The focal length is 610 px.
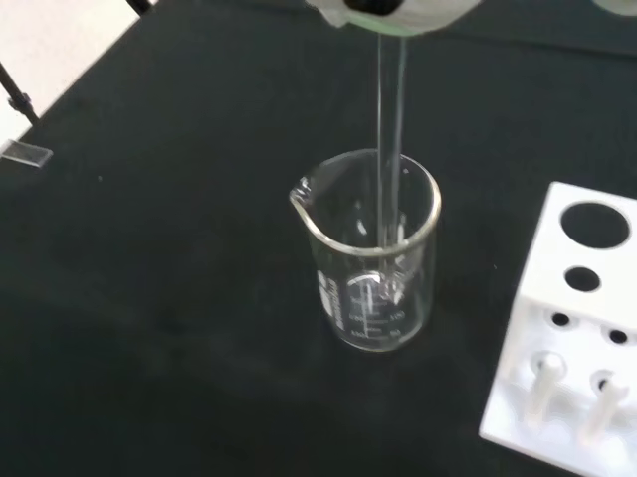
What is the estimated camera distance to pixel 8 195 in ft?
1.523

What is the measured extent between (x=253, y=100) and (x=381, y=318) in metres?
0.258

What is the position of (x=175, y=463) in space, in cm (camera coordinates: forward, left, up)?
(32.0, 7.6, -11.8)

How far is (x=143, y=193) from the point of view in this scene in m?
0.450

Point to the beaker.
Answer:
[374,264]

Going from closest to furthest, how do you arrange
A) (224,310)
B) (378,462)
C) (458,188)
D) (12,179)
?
(378,462)
(224,310)
(458,188)
(12,179)

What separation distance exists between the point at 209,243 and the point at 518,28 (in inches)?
12.86

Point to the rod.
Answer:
(388, 129)

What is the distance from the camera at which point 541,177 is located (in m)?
0.417

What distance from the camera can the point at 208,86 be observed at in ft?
1.713

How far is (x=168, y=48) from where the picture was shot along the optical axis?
0.565 metres

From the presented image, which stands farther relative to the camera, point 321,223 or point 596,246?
point 321,223

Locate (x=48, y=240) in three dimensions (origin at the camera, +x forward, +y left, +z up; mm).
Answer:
(430, 192, -1)

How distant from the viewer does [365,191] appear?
1.065 feet

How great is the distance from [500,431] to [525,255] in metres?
0.117

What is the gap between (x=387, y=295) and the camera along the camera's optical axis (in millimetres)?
303

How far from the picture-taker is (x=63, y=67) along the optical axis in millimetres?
1789

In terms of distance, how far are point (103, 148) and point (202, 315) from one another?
0.191 meters

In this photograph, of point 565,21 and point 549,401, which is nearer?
point 549,401
